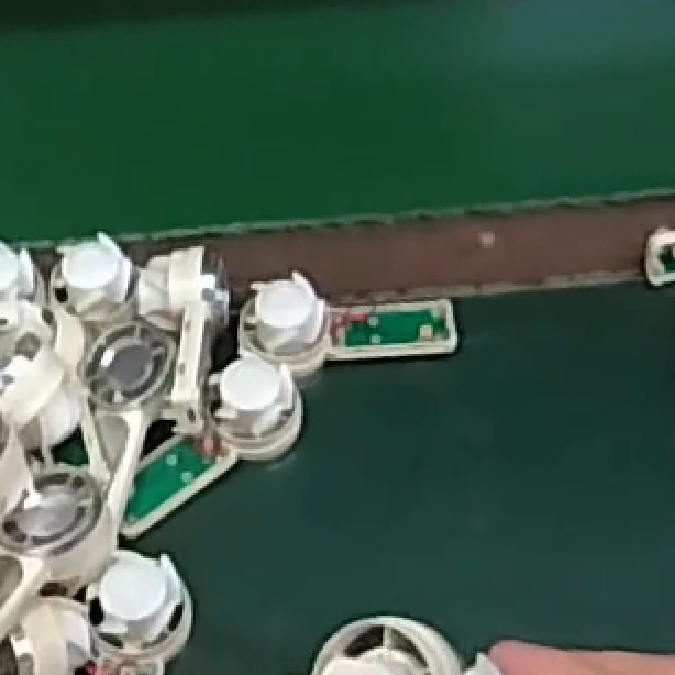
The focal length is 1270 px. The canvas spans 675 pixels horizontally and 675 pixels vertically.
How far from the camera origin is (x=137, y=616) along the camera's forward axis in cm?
45.0

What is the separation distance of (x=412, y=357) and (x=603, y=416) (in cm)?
8.4

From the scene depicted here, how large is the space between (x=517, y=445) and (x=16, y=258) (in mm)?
227

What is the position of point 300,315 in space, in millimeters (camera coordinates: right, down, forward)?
(-16, -9, 532)

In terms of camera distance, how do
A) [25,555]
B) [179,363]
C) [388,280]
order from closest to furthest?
[25,555], [179,363], [388,280]

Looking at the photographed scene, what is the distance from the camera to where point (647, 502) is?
0.521 m

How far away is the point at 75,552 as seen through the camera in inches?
17.96

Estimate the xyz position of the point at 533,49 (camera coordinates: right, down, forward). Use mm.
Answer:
(144, -212, 946)

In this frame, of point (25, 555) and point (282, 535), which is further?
point (282, 535)

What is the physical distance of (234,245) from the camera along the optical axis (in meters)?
0.595

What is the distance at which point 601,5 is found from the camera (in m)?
0.923

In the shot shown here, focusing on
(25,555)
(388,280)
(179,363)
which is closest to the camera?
(25,555)

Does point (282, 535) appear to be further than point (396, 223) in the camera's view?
No

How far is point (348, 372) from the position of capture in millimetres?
556

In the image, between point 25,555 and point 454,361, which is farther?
point 454,361

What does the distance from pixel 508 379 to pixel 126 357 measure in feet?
0.532

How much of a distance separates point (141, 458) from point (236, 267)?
0.116 metres

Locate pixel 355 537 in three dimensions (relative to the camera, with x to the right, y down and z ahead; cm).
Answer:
(0.7, 8.5, 54.2)

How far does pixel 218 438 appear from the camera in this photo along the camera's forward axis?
0.516m

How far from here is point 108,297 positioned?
0.539 metres

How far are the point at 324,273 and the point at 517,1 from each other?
0.424 m

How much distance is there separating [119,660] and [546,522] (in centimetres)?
18.3

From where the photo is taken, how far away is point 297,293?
0.535m
